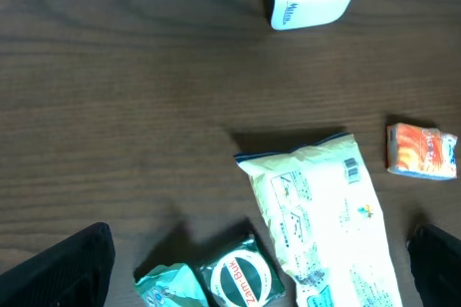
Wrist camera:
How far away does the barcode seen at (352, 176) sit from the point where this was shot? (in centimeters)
Somewhere near 31.1 cm.
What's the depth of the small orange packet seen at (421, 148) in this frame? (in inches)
The small orange packet seen at (421, 148) sits about 13.4 in away.
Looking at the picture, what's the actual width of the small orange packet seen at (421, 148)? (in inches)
2.8 in or so.
